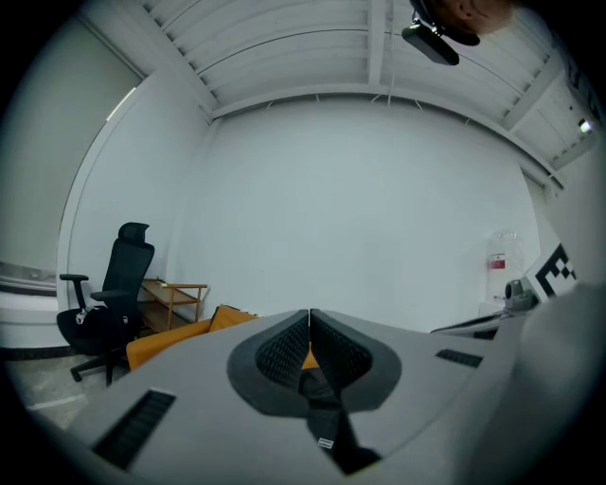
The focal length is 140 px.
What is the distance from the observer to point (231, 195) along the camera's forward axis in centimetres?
108.6

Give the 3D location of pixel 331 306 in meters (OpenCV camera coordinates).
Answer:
(0.163, 0.390, 0.803)

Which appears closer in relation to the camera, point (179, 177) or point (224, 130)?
point (179, 177)

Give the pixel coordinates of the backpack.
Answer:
(321, 392)

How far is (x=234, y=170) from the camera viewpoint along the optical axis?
1.141 metres

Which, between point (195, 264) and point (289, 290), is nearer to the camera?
point (289, 290)

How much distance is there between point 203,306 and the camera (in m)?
0.960

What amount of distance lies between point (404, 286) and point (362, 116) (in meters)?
1.460

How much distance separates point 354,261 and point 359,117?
127.9cm

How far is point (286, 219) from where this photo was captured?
3.131 feet

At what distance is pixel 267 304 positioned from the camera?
87.4 cm

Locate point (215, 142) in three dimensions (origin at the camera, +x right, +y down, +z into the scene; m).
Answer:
(-1.034, -1.149, 1.303)

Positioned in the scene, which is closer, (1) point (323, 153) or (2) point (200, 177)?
(1) point (323, 153)

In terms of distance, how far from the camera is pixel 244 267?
3.112 feet

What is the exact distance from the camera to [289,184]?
100.2 centimetres

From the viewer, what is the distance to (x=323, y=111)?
1101 millimetres

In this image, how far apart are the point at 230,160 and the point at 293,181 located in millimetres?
733

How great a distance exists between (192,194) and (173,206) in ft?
0.772
